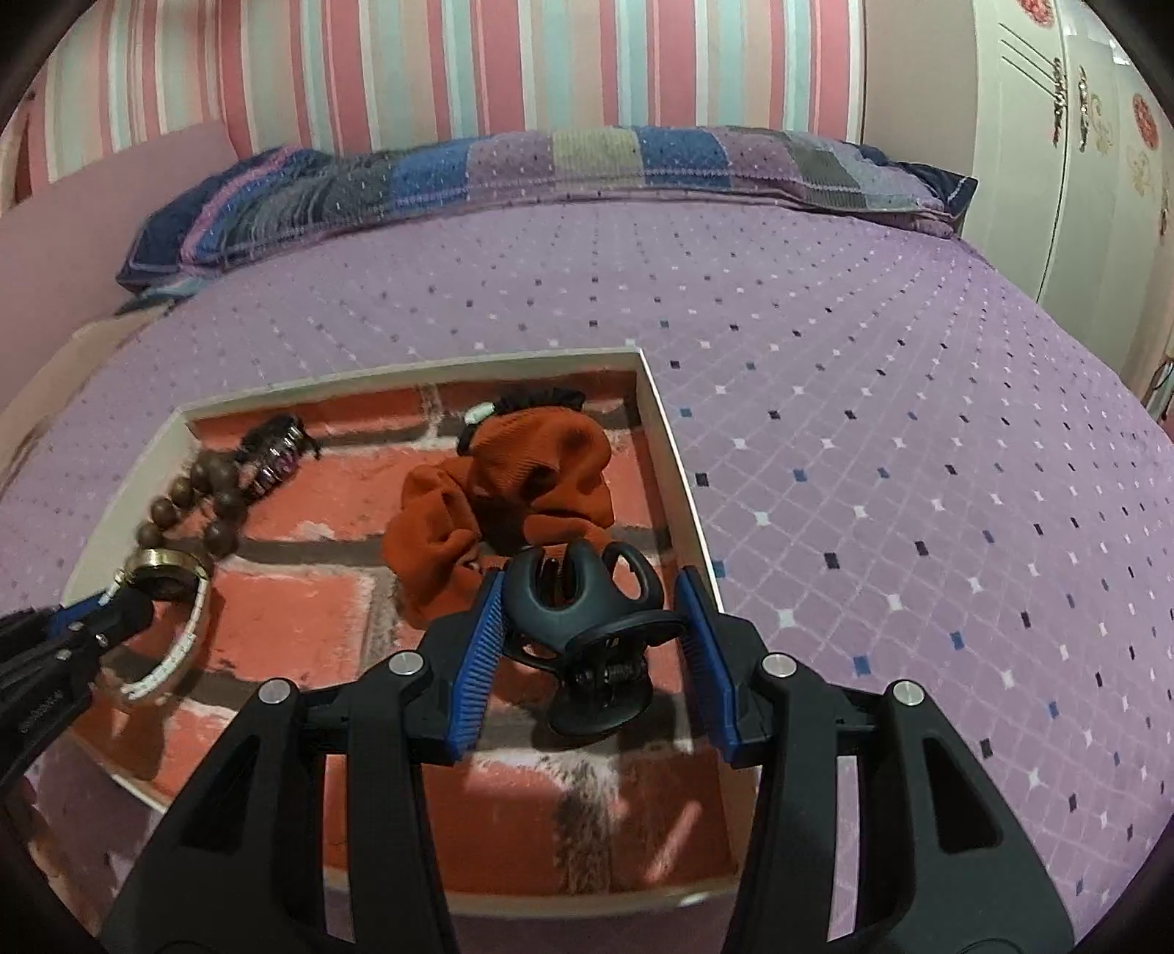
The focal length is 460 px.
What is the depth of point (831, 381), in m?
0.272
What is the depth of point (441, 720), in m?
0.063
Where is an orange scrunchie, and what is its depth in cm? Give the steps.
Pixel: (532, 472)
Edge pixels: (382, 554), (610, 455)
Apparent size = sqrt((610 - 382)^2 + (554 - 455)^2) = 249 px
Physical size ≈ 8.5 cm
Depth = focal length * physical size / apparent size = 460 * 8.5 / 249 = 15.7 cm
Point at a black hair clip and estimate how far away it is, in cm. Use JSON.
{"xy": [569, 610], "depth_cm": 10.5}
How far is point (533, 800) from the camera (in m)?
0.113
